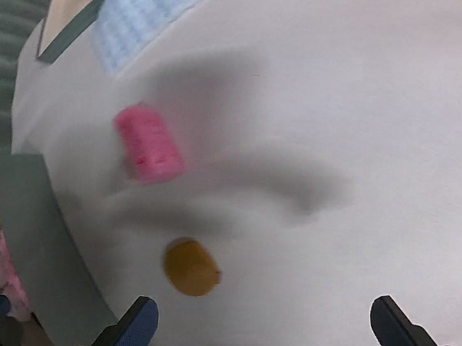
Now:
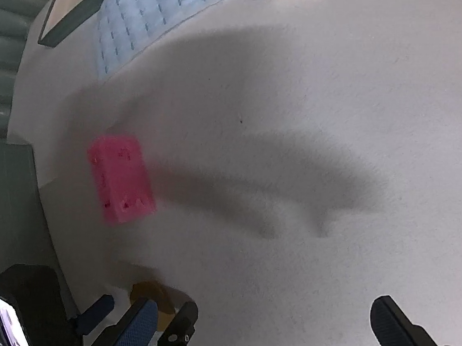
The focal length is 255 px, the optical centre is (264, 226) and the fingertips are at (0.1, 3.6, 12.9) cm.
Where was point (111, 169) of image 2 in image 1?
[142, 132]
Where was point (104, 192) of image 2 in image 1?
[137, 152]
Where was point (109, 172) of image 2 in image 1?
[141, 134]
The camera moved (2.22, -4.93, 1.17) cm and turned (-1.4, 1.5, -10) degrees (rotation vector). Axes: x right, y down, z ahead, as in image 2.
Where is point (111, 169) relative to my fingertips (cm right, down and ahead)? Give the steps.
Match in image 1: (142, 132)
Lens distortion: too large to triangulate
Depth by eye: about 14.4 cm
Right of the camera: about -10.1 cm
Down from the camera: about -3.8 cm
Offset = (right, down, depth) - fingertips = (-10.1, -3.8, 14.4) - (0.1, 3.6, 12.9) = (-10.2, -7.4, 1.5) cm
Between the fingers? no
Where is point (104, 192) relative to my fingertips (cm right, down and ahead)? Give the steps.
Match in image 1: (137, 152)
Lens distortion: too large to triangulate
Depth by eye: about 14.4 cm
Right of the camera: about -10.6 cm
Down from the camera: about -2.3 cm
Offset = (right, down, depth) - fingertips = (-10.6, -2.3, 14.4) - (0.1, 3.6, 12.9) = (-10.7, -5.9, 1.5) cm
Between the fingers? no
